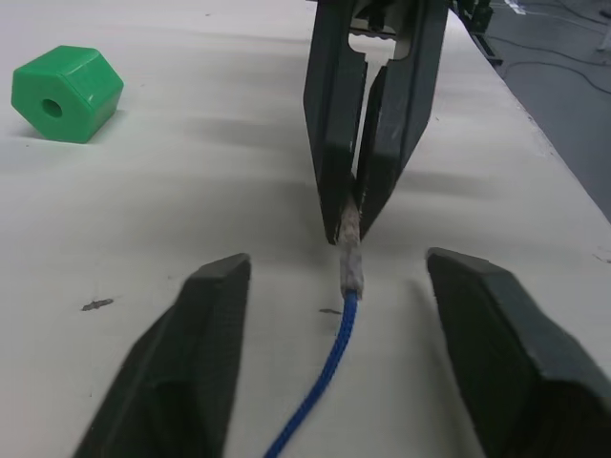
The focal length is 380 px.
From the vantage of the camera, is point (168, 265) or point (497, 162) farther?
point (497, 162)

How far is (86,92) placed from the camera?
0.144 metres

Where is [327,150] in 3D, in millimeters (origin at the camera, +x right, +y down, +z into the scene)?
(6, -20, 98)

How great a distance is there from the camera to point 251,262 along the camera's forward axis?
0.111m

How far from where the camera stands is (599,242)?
13.0cm

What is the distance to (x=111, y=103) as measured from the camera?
0.529ft

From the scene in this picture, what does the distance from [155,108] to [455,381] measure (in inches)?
6.59

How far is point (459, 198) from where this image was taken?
14.1 centimetres

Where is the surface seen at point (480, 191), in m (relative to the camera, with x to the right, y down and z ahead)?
(0.069, -0.014, 0.146)

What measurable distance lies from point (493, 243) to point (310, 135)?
0.237 feet

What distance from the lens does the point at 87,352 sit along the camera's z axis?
9.0 centimetres

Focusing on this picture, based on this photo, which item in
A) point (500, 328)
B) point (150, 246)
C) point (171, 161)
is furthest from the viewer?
point (171, 161)

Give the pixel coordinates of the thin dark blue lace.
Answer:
(329, 361)

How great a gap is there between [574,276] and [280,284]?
9.3 centimetres

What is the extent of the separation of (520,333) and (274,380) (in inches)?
2.10

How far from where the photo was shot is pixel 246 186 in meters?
0.138

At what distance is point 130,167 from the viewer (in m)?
0.144
